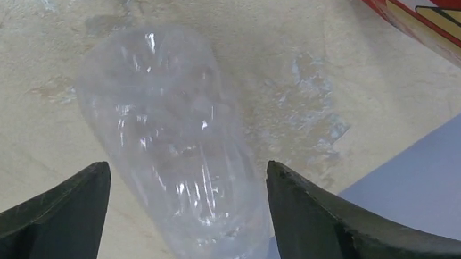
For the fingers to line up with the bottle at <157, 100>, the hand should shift 17 millimeters left.
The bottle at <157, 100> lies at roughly 190 millimeters from the camera.
